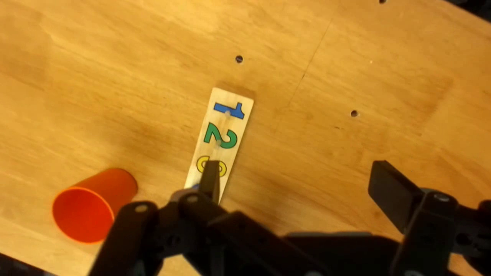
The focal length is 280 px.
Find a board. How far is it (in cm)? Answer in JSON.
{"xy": [229, 108], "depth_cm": 36.3}
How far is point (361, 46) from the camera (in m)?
0.339
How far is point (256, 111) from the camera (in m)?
0.366
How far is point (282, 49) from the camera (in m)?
0.347
